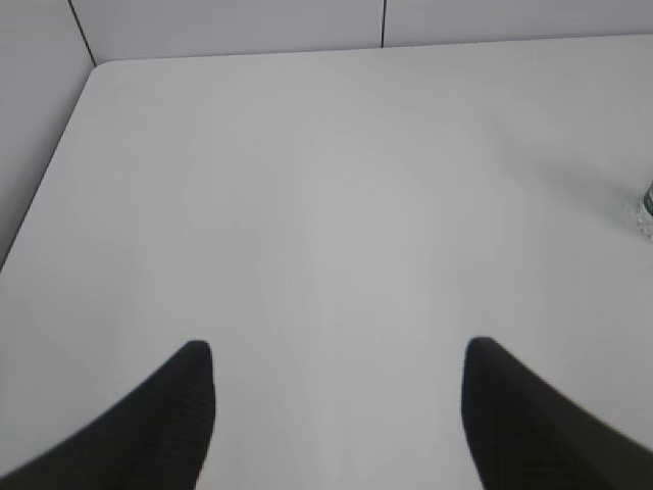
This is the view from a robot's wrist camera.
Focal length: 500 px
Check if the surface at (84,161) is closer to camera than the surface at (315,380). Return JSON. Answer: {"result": false}
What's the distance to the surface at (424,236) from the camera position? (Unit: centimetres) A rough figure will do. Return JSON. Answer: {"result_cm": 43}
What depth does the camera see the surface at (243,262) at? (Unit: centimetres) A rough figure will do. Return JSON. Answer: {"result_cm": 42}
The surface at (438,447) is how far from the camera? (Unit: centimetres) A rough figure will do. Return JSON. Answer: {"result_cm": 31}
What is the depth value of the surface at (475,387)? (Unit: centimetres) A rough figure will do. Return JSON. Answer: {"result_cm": 10}
